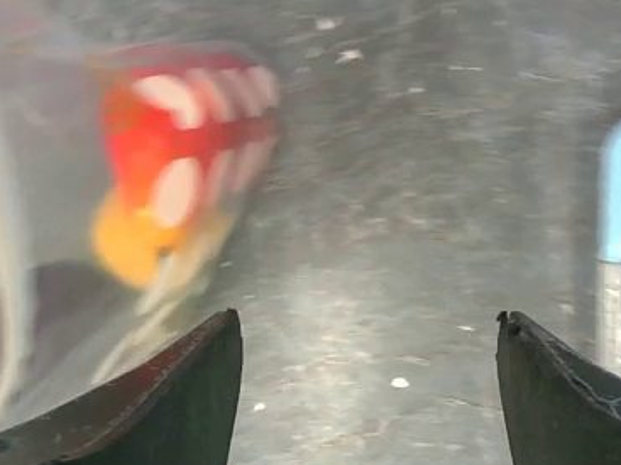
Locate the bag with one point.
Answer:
[39, 227]

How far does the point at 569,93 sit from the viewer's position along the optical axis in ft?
1.18

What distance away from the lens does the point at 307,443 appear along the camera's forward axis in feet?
1.41

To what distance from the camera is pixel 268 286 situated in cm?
43.0

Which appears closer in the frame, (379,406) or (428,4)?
(428,4)

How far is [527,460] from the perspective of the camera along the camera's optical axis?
0.12 meters

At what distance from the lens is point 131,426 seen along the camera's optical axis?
0.09 metres

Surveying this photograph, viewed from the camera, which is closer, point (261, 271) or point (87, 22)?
point (261, 271)

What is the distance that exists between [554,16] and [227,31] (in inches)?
7.86

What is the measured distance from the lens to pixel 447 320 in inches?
15.43

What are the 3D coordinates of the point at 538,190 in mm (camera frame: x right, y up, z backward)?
(131, 24, -368)

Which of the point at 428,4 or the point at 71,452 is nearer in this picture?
the point at 71,452

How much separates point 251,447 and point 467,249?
19.7cm

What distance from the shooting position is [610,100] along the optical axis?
0.35 m

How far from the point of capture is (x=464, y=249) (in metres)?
0.39

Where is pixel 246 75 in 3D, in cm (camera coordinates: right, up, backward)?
(-3.6, 9.0, -38.3)

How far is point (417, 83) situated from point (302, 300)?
152 millimetres

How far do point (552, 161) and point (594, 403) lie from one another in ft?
0.99
